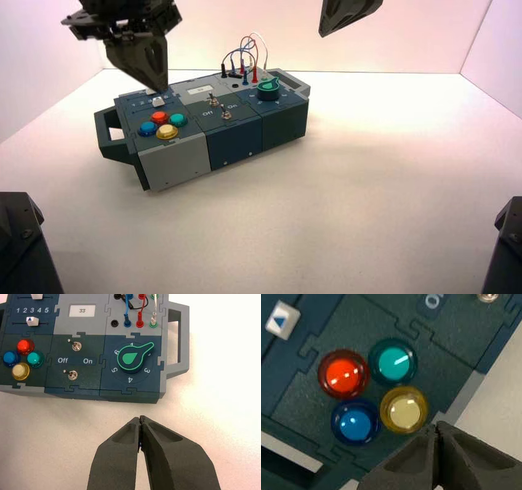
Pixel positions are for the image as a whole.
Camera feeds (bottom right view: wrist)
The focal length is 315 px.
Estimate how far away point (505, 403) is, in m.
0.322
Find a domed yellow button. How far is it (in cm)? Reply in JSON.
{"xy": [404, 410], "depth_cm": 20.9}
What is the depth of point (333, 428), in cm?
20.8
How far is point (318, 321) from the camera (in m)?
0.200
